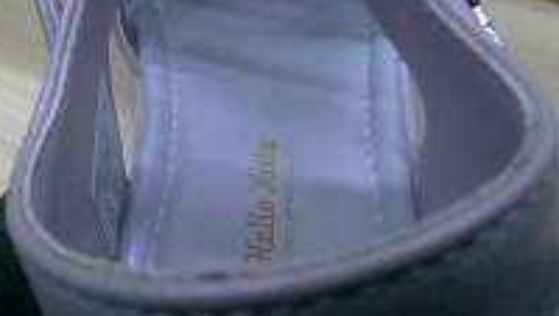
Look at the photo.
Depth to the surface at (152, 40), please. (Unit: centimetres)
Estimated at 15.6 cm.
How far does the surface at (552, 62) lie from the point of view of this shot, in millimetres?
Around 200 mm.
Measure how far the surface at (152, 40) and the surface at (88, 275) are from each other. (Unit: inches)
Just about 4.4 in.
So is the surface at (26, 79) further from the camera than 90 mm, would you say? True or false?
True
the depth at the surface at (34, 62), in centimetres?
The depth is 18.4 cm.
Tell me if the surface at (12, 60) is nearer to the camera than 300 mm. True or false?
True
